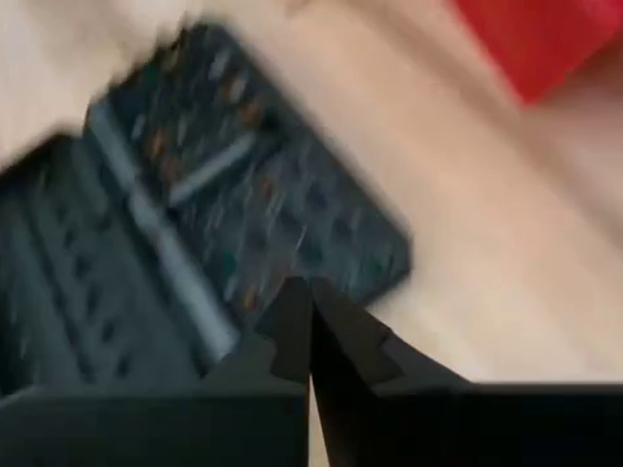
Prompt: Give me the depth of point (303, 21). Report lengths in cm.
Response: ~22.4 cm.

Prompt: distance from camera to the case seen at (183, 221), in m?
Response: ~0.187 m.

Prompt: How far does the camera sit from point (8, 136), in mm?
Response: ~249 mm.

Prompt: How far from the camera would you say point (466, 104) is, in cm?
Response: ~18.9 cm.

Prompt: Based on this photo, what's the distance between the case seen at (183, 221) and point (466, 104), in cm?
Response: ~13.5 cm.

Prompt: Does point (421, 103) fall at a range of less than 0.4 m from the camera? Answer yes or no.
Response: Yes.

